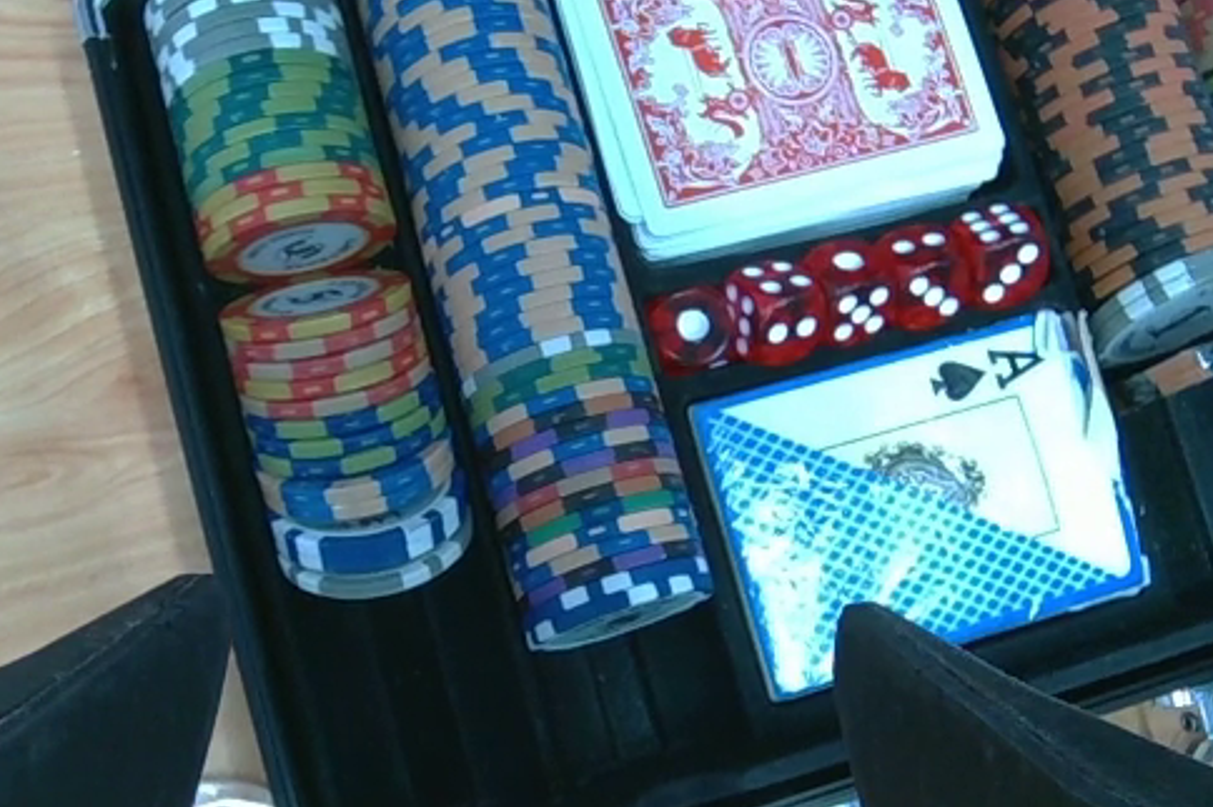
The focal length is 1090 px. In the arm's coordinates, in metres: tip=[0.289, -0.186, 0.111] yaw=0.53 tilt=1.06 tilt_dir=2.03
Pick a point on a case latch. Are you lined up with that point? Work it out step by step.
Case latch: pixel (1204, 715)
Spot straight below the gripper: (481, 639)
Offset right in the image: about 0.160 m
Offset up in the image: about -0.014 m
Image right, in the arm's axes = (cos(yaw), sin(yaw)) = (cos(0.53), sin(0.53)) = (0.863, 0.506)
Image up, in the arm's axes = (-sin(yaw), cos(yaw)) = (-0.506, 0.863)
Move = offset right * image right + offset up * image up = 0.160 * (0.863, 0.506) + (-0.014) * (-0.506, 0.863) = (0.145, 0.069) m
Target = tip + move = (0.289, -0.186) + (0.145, 0.069) = (0.434, -0.117) m
Distance to move = sqrt(0.145^2 + 0.069^2) = 0.161 m
Lined up (within 0.02 m)? 0.161 >= 0.02, so no
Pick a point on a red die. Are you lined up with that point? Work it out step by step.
Red die: pixel (775, 296)
Spot straight below the gripper: (481, 639)
Offset right in the image: about 0.059 m
Offset up in the image: about 0.073 m
Image right, in the arm's axes = (cos(yaw), sin(yaw)) = (cos(0.53), sin(0.53)) = (0.863, 0.506)
Image up, in the arm's axes = (-sin(yaw), cos(yaw)) = (-0.506, 0.863)
Move = offset right * image right + offset up * image up = 0.059 * (0.863, 0.506) + 0.073 * (-0.506, 0.863) = (0.014, 0.093) m
Target = tip + move = (0.289, -0.186) + (0.014, 0.093) = (0.303, -0.093) m
Distance to move = sqrt(0.014^2 + 0.093^2) = 0.094 m
Lined up (within 0.02 m)? 0.094 >= 0.02, so no
